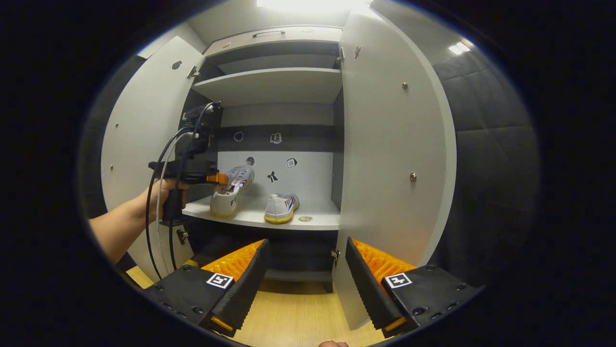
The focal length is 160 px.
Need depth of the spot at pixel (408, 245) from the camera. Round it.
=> Roughly 10 centimeters
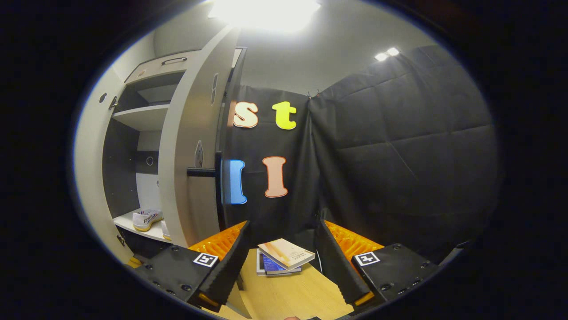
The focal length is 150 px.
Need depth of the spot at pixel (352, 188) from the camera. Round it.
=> Roughly 72 centimeters
